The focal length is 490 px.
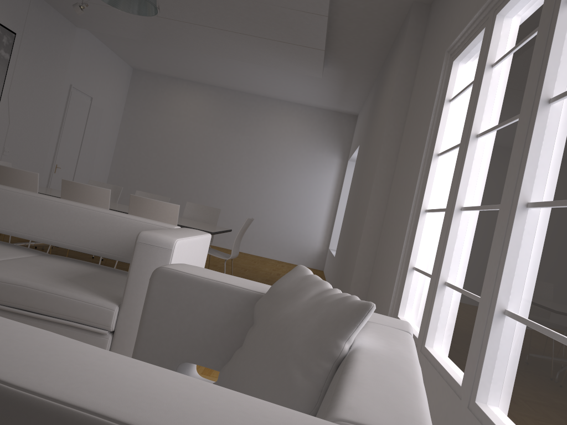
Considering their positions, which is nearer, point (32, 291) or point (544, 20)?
point (544, 20)

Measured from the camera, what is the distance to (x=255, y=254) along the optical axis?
10.9 metres

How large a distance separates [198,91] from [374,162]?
667cm

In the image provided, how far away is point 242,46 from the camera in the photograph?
23.8ft

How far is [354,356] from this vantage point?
0.91 m

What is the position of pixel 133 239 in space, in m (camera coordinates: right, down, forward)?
(-0.86, 0.21, 2.80)

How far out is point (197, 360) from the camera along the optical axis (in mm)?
1414

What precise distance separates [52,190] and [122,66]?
215 inches

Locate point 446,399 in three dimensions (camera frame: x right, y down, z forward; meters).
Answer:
(0.71, 0.86, 2.13)

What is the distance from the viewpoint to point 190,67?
990 centimetres

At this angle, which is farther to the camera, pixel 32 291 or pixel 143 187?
pixel 143 187

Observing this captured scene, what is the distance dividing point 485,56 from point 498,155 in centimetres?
72

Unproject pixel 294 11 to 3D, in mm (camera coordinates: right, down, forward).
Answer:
(129, -2167, 5585)

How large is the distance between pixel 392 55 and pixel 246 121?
5367 mm

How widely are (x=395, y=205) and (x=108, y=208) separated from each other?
2655mm

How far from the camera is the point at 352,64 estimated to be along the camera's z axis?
7.49m

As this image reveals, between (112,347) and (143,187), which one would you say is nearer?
(112,347)

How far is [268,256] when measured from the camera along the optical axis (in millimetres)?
10843

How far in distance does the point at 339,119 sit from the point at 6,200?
8693 mm

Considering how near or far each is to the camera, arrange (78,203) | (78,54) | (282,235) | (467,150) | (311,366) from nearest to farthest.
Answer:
1. (311,366)
2. (467,150)
3. (78,203)
4. (78,54)
5. (282,235)

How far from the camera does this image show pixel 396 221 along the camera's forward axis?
4.29 metres

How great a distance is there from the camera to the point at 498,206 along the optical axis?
2.14m

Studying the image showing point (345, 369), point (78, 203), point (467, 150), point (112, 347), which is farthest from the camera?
point (78, 203)
